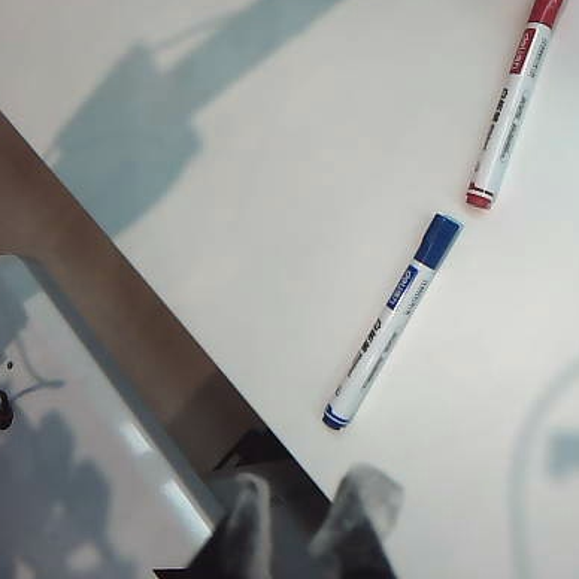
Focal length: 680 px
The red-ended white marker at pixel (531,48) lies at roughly 15.7 inches from the camera.
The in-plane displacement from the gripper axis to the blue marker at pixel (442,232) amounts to 1.9 inches to the right and 5.3 inches down.
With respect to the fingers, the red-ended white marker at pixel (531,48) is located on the right.
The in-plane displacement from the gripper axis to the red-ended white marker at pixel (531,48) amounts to 3.9 inches to the right and 1.6 inches down.
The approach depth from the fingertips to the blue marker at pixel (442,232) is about 10.9 inches.
